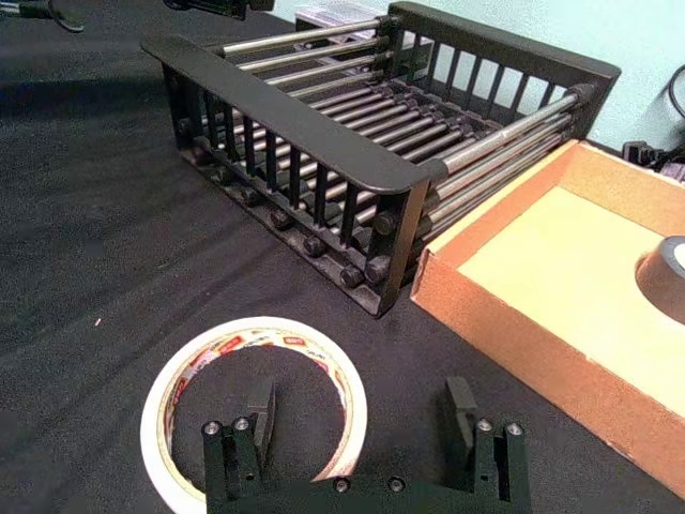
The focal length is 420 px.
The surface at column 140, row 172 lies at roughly 31.1 cm from the camera.
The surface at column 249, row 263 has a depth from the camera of 25.1 cm.
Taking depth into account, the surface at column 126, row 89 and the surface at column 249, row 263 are 28.7 cm apart.
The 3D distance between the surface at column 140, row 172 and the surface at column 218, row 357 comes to 18.0 cm.
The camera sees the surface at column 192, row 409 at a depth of 18.3 cm.
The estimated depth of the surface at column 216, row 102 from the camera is 30.9 cm.
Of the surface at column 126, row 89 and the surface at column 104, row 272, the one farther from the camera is the surface at column 126, row 89.
